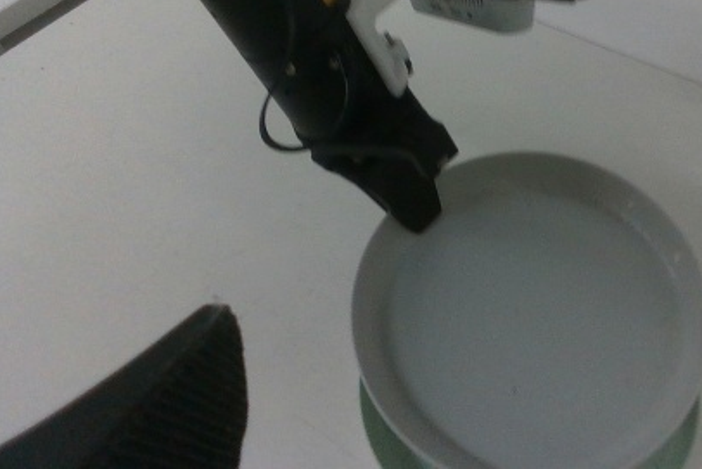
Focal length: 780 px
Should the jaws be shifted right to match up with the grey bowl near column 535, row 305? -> Yes.
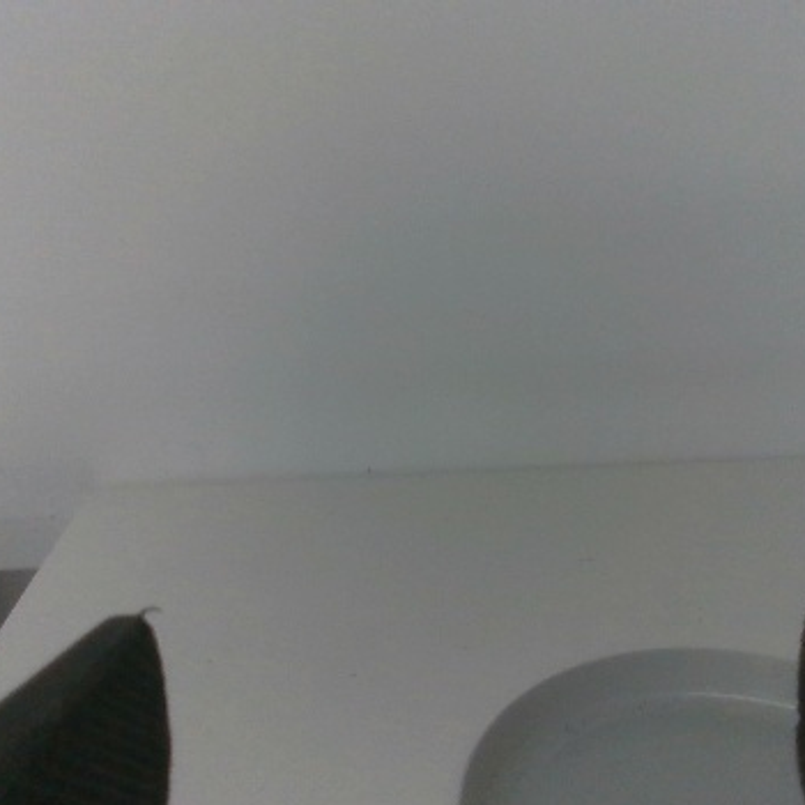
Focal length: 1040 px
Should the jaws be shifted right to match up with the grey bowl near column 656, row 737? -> Yes.
